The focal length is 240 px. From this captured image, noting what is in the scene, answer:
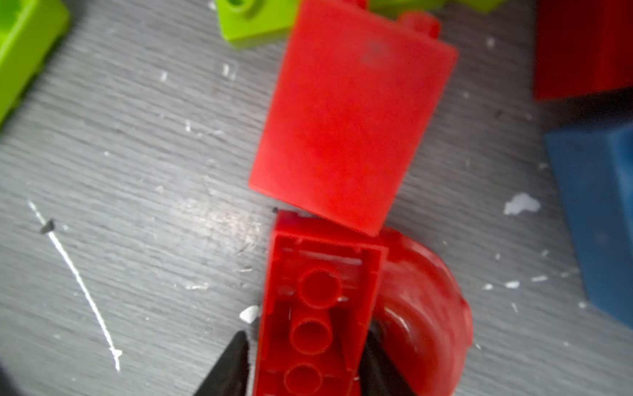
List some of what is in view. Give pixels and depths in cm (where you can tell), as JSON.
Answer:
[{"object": "red arch brick", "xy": [322, 281]}, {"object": "grey tabletop", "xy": [123, 171], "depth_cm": 8.6}]

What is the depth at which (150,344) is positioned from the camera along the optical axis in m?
0.103

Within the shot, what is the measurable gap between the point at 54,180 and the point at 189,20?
0.076 metres

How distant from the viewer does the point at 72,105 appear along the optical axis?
0.081 m

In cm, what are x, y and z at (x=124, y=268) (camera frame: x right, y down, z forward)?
(-7.9, 2.7, 9.5)

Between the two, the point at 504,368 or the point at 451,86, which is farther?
the point at 504,368

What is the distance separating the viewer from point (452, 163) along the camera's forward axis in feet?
0.270

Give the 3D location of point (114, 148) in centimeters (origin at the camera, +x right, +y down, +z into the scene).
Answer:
(-7.3, -1.7, 8.4)

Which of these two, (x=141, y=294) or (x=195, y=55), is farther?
(x=141, y=294)

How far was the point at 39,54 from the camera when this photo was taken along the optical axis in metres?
0.073

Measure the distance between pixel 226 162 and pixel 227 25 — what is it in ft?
0.124

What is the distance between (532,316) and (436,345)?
46mm

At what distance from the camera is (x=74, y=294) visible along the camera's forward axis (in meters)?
0.099

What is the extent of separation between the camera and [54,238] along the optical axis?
3.67 inches

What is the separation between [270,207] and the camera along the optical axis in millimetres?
88

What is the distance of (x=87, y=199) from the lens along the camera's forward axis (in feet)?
0.292

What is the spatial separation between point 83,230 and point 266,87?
0.090 meters
